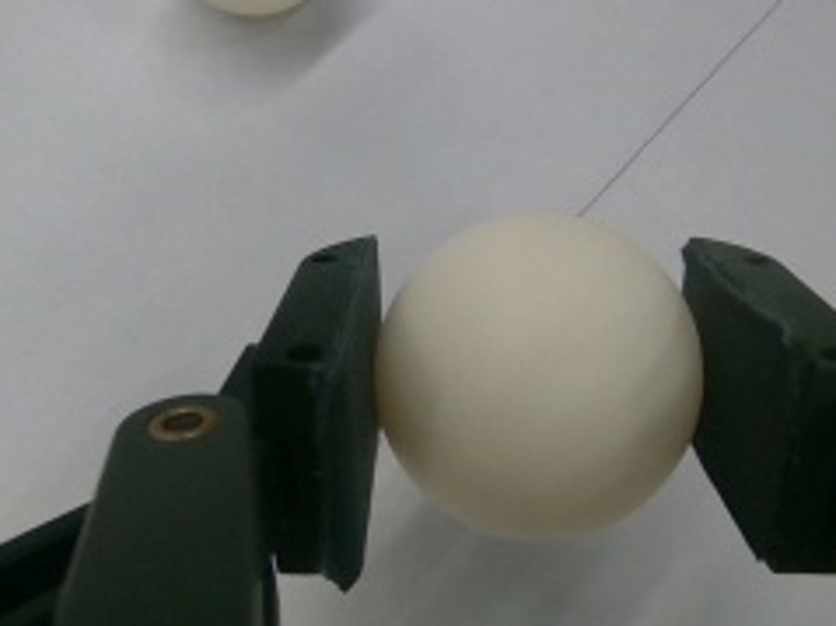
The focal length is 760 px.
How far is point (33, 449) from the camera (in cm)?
13.4
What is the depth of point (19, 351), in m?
0.141
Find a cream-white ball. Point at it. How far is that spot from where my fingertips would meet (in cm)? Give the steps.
Where the fingertips would meet: at (515, 334), depth ~ 10.8 cm
Cream-white ball: at (540, 375), depth ~ 8.8 cm
Forward = object depth - fingertip depth = 8.8 - 10.8 = -2.0 cm
Right of the fingertips ~ 0.2 cm
Down from the fingertips ~ 0.6 cm
Distance = sqrt(forward**2 + right**2 + down**2) = sqrt((-2.0)**2 + 0.2**2 + 0.6**2) = 2.1 cm
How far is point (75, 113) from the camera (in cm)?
16.3
